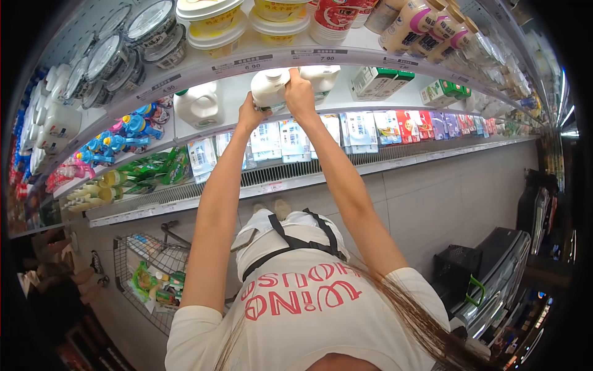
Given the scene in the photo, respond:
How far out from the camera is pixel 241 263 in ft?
1.45

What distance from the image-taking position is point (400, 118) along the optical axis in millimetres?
750

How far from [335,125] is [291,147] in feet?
0.69

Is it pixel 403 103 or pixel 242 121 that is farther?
pixel 403 103

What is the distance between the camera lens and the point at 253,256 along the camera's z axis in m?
0.42

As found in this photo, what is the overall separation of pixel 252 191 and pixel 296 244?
564 millimetres

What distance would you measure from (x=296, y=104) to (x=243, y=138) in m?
0.14

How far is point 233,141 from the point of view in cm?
40.2

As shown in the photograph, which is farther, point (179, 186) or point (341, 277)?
point (179, 186)

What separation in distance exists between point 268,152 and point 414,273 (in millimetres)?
704

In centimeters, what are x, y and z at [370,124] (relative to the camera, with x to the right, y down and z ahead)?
(30.9, -26.1, 71.9)

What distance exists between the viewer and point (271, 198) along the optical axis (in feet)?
4.43

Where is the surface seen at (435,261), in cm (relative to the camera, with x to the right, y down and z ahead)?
(159.8, 84.9, 161.5)

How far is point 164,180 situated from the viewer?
0.69 meters

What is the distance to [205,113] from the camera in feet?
1.48

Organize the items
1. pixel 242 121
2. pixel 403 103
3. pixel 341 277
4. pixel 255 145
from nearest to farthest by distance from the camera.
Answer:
pixel 341 277 → pixel 242 121 → pixel 403 103 → pixel 255 145

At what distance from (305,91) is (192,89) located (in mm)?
265

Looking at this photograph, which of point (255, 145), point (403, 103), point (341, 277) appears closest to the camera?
point (341, 277)

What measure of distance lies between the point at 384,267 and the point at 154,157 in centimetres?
100.0

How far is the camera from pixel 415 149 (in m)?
1.06

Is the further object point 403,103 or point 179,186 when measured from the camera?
point 179,186

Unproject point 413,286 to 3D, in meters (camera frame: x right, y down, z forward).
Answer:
(0.163, 0.139, 0.200)

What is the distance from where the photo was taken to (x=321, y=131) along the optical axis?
379 millimetres
